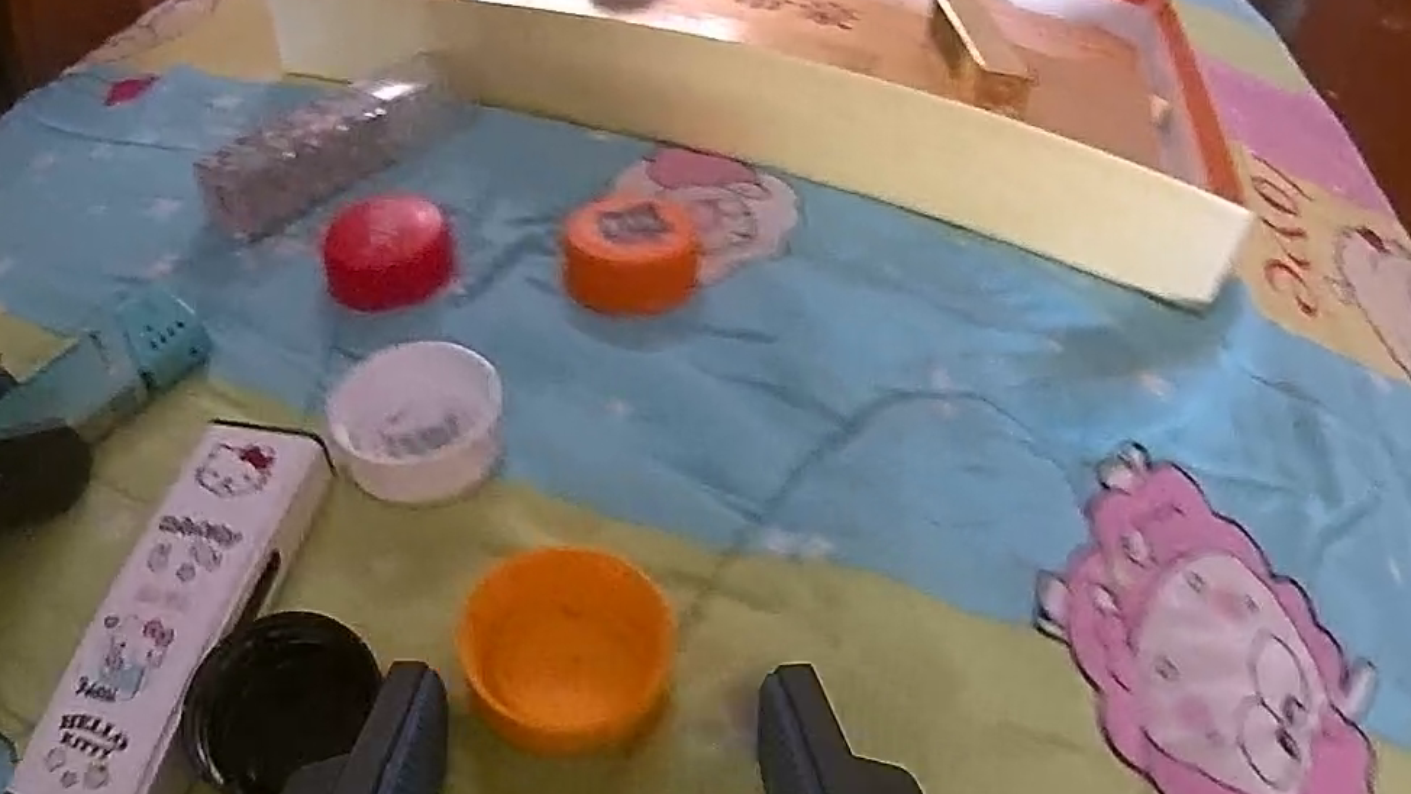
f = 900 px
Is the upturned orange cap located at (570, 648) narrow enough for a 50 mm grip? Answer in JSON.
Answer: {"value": true}
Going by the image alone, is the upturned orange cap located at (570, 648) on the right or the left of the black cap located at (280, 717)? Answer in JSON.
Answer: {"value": "right"}
